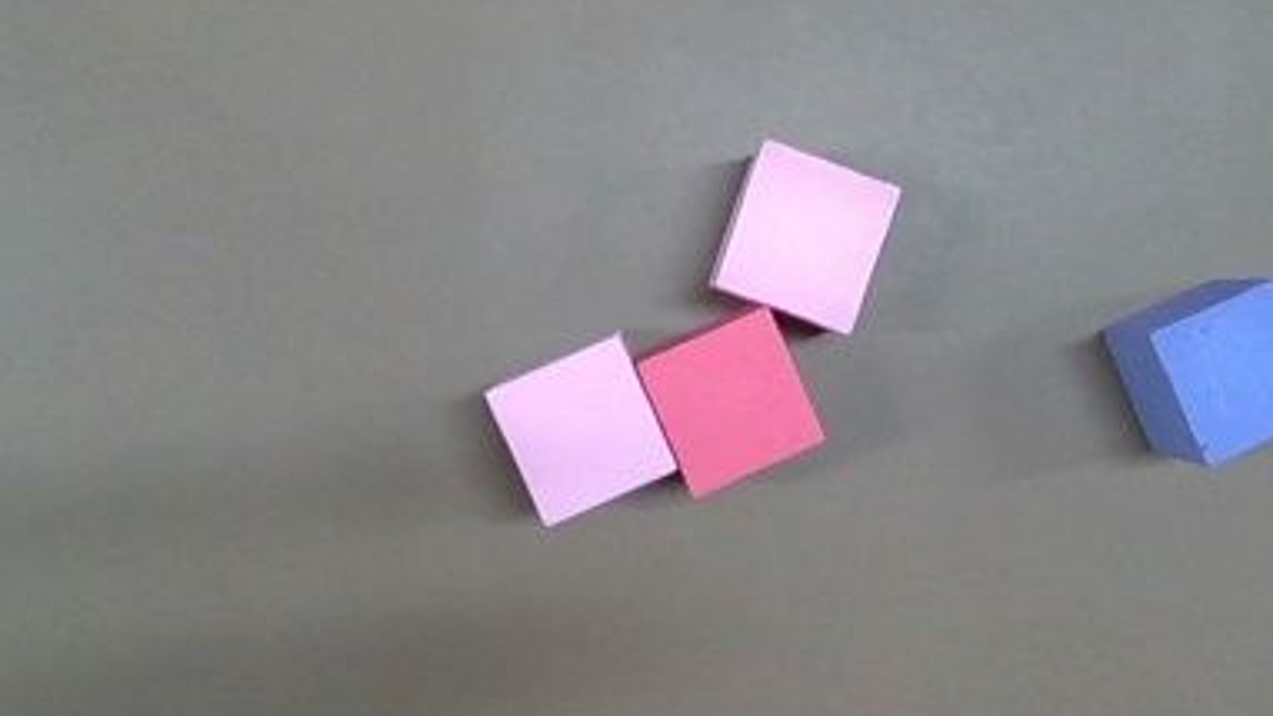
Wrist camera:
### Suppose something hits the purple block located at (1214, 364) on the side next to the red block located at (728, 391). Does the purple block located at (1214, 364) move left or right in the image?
right

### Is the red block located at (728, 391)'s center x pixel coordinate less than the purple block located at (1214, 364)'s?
yes

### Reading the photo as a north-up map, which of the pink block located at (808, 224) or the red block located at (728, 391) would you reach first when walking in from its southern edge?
the red block

